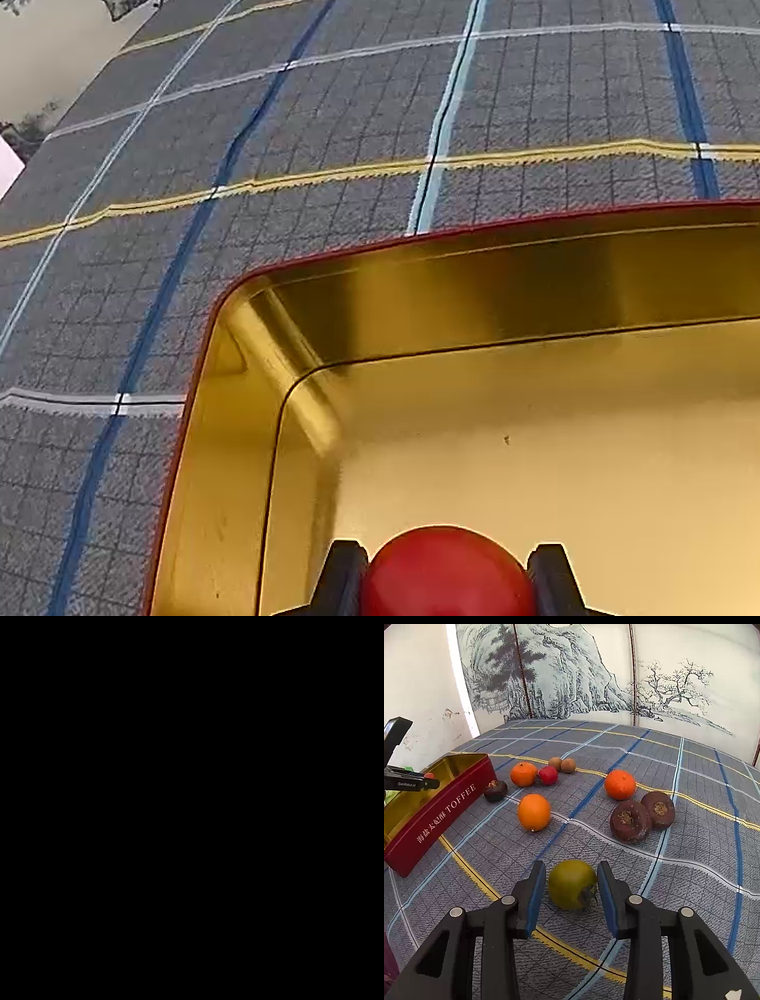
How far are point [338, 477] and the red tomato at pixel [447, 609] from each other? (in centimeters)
8.4

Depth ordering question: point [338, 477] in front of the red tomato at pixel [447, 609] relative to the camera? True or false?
false

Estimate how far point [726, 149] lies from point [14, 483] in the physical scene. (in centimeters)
30.3

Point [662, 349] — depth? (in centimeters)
16.5

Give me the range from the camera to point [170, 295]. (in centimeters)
24.9

